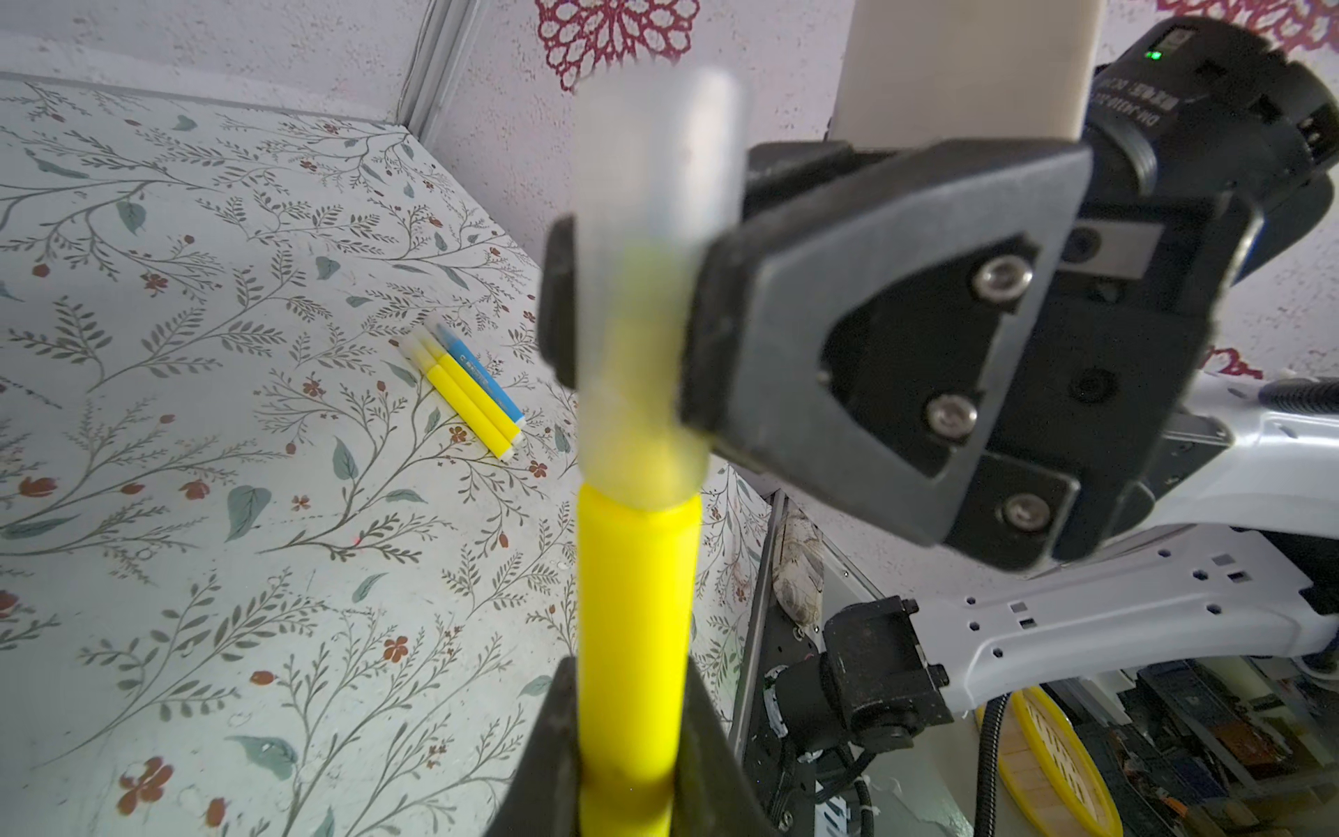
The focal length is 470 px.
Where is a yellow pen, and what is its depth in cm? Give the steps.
Location: (411, 347)
Endpoints: (403, 339), (509, 457)
Span in the image = sqrt((509 - 403)^2 + (457 - 339)^2) = 159 px
Actual span ≈ 13.4 cm
Depth = focal length * actual span / span in the image = 470 * 13.4 / 159 = 39.6 cm
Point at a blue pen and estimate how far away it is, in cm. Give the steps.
Location: (457, 350)
Endpoints: (432, 319), (521, 424)
Span in the image = sqrt((521 - 432)^2 + (424 - 319)^2) = 138 px
Actual span ≈ 12.9 cm
Depth = focal length * actual span / span in the image = 470 * 12.9 / 138 = 43.9 cm
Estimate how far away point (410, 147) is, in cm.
59.0
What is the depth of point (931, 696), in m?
0.322
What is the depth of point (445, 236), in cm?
52.6
